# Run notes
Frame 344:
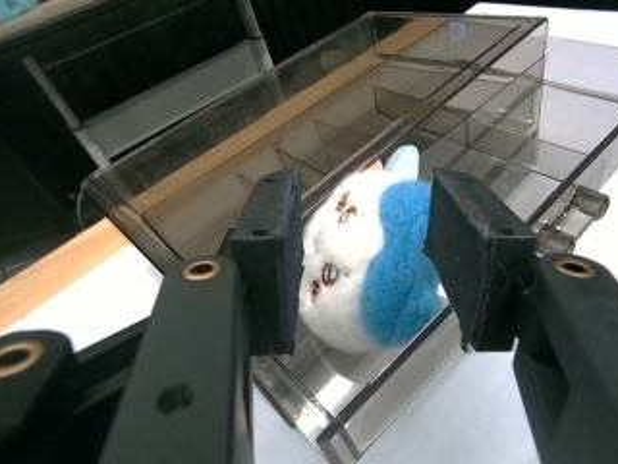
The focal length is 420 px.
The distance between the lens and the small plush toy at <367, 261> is 5.1 inches.
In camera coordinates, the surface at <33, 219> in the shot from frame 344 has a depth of 57.2 inches.
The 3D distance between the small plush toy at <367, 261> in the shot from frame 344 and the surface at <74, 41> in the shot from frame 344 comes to 61.7 inches.
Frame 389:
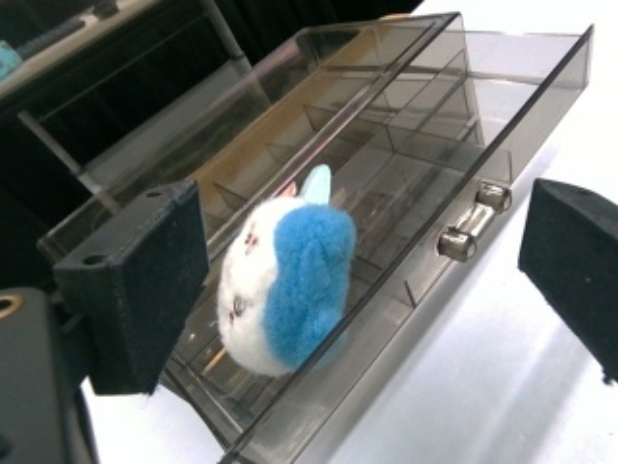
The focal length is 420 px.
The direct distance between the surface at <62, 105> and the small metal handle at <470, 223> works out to 62.5 inches.
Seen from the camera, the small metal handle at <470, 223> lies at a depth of 5.8 inches.
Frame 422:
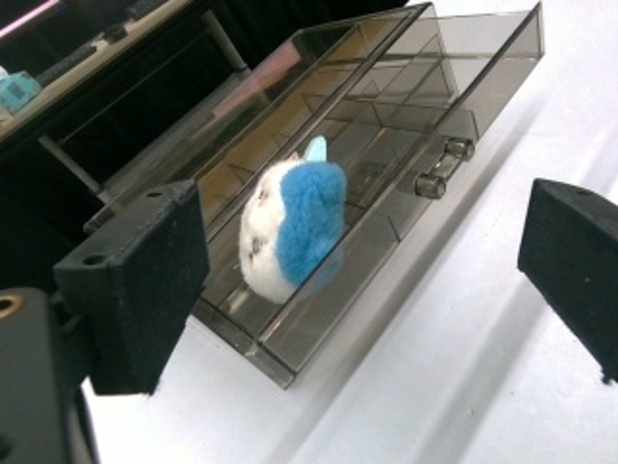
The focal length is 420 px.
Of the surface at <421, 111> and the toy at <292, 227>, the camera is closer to the toy at <292, 227>.
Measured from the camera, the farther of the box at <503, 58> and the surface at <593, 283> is the box at <503, 58>.
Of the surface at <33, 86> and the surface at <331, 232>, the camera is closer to the surface at <331, 232>.
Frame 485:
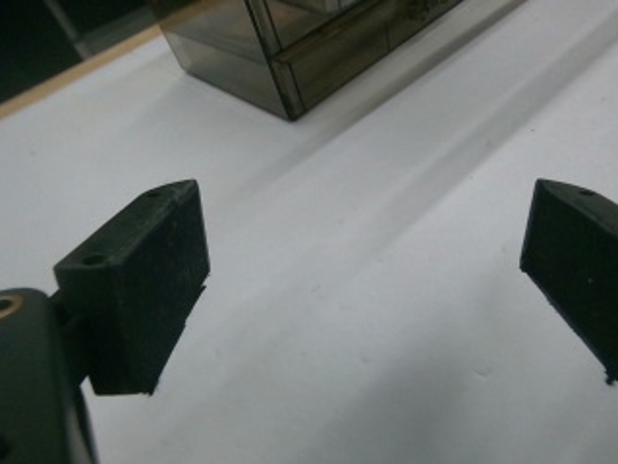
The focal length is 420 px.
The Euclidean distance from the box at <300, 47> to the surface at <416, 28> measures 3.7 inches.
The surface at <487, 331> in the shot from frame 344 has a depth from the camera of 3.2 inches.
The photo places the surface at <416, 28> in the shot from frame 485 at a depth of 10.3 inches.
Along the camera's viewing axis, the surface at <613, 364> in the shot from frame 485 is 2.9 inches out.
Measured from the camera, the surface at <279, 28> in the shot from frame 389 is 70.6 inches away.
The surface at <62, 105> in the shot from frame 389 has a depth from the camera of 55.9 inches.
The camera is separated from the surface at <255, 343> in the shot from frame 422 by 5.8 inches.
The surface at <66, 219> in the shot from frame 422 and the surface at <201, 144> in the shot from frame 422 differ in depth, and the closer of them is the surface at <201, 144> in the shot from frame 422.
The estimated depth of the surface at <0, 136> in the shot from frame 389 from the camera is 52.5 inches.
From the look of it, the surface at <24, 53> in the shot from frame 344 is 36.9 inches from the camera.
